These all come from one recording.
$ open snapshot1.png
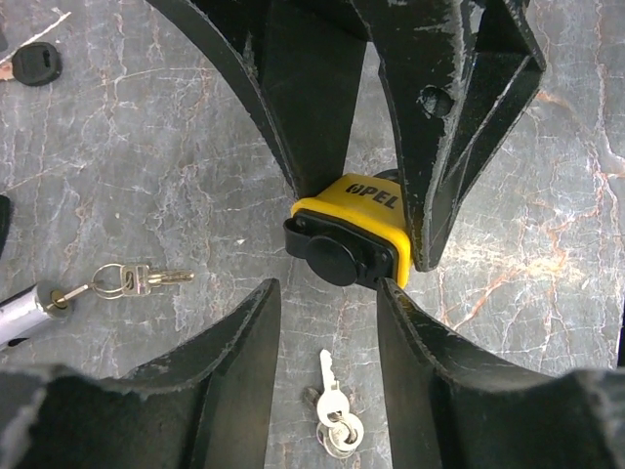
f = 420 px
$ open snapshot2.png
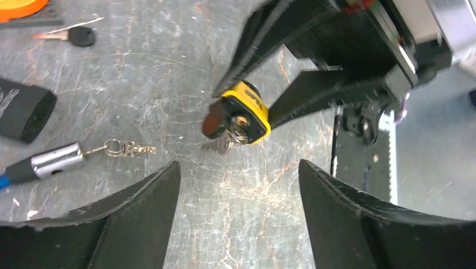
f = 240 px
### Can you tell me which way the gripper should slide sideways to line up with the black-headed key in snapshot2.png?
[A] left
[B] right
A

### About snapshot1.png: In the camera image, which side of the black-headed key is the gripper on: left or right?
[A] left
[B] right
B

